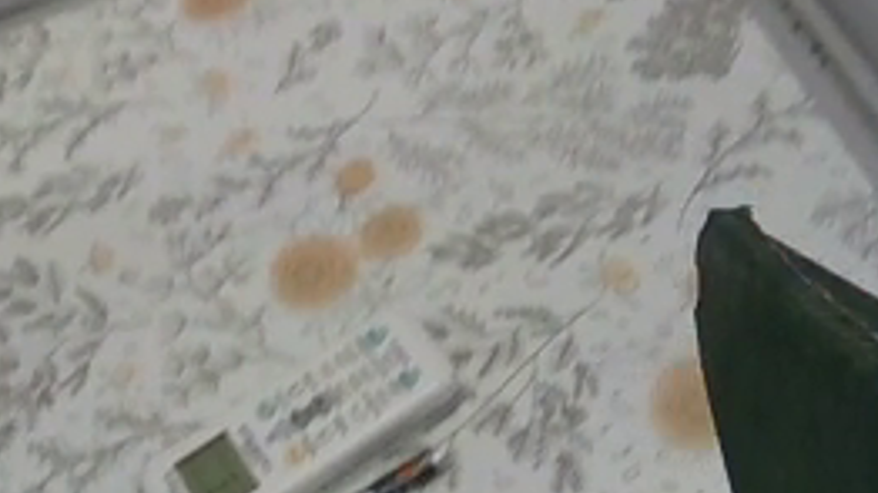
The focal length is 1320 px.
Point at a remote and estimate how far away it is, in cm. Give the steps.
Location: (239, 474)
Edge pixels: (268, 389), (328, 482)
Size in the image = sqrt((328 - 268)^2 + (482 - 389)^2) = 111 px
True size: about 4.4 cm
Depth = focal length * true size / size in the image = 1320 * 4.4 / 111 = 52.3 cm
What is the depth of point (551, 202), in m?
0.582
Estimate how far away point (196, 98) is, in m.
0.670
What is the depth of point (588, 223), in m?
0.572
